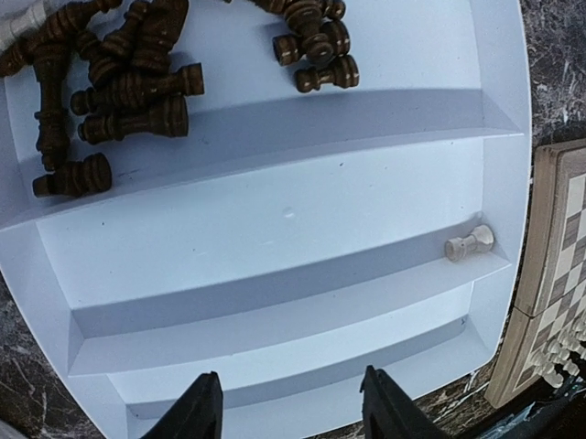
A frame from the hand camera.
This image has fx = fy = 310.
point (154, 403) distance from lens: 6.8 inches
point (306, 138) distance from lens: 5.6 inches
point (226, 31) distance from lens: 4.7 inches
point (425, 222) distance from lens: 6.7 inches
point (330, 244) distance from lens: 6.4 inches
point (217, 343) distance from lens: 5.6 inches
